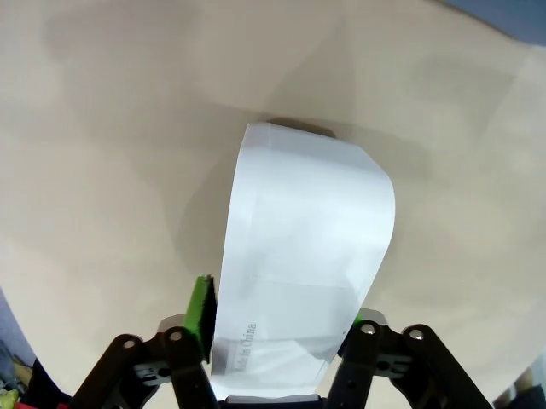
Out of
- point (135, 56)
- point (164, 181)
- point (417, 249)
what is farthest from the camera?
point (417, 249)

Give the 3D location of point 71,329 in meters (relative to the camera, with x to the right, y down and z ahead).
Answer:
(-0.167, 0.100, 0.205)

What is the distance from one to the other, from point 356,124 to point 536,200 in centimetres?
14.6

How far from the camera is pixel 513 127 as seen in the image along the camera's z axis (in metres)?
0.134

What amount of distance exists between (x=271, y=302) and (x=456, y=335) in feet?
0.703

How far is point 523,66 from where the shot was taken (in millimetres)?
116

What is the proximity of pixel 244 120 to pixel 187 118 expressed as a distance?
0.086 feet

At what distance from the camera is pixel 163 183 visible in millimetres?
148

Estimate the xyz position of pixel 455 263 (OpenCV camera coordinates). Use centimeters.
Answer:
(12.0, 3.6, 17.6)

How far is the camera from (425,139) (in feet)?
0.455

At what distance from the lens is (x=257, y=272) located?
0.281 feet

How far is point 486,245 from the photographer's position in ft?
0.561

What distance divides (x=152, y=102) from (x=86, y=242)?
0.318 ft

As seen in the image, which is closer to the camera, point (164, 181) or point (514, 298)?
point (164, 181)

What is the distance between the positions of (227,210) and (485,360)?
1.009ft

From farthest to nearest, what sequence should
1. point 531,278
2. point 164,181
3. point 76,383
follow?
point 76,383 > point 531,278 > point 164,181

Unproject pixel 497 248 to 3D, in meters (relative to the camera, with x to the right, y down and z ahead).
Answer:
(0.155, 0.027, 0.172)

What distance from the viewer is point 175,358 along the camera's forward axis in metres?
0.088

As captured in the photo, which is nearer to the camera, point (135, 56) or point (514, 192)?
point (135, 56)

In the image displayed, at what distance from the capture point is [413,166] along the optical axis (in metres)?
0.145

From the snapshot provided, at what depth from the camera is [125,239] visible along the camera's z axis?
0.535ft

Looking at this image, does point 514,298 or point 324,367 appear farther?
point 514,298

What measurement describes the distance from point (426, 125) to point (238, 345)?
129 millimetres
